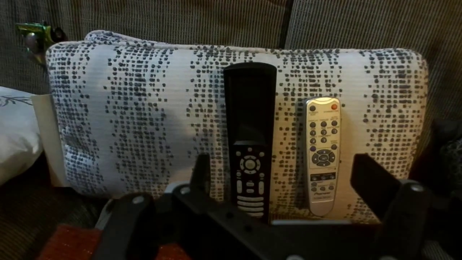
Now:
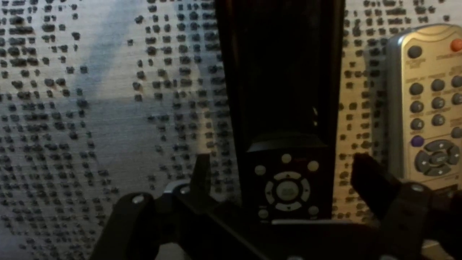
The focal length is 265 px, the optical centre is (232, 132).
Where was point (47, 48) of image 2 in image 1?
[151, 89]
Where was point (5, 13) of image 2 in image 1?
[133, 70]
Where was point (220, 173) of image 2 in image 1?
[221, 153]
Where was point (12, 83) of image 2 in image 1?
[134, 102]
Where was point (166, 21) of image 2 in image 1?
[204, 82]
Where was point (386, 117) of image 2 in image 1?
[302, 136]
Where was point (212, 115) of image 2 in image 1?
[220, 126]
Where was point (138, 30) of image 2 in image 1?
[191, 85]
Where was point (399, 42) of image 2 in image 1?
[306, 103]
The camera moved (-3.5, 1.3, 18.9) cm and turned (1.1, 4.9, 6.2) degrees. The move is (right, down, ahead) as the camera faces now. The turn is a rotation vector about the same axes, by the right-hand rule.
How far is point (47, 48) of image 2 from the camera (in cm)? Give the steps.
Match in image 1: (151, 89)
Lens distortion: small
Without the rotation = (151, 89) rotated by (-1.1, -4.9, -6.2) degrees = (122, 103)
Shift in x = 122 - 47 = 75 px
Pixels from centre = 122 - 232 = -110 px
Depth = (focal length × move right - pixels from centre × move ahead) / shift = (265 × (-3.5) - (-110) × 18.9) / 75 = (-927.5 - (-2079)) / 75 = 1151.5 / 75 = 15.4 cm
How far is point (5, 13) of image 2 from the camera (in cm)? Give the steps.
Match in image 1: (133, 70)
Lens distortion: small
Without the rotation = (133, 70) rotated by (-1.1, -4.9, -6.2) degrees = (101, 86)
Shift in x = 101 - 5 = 96 px
Pixels from centre = 101 - 232 = -131 px
Depth = (focal length × move right - pixels from centre × move ahead) / shift = (265 × (-3.5) - (-131) × 18.9) / 96 = (-927.5 - (-2475.9)) / 96 = 1548.4 / 96 = 16.1 cm
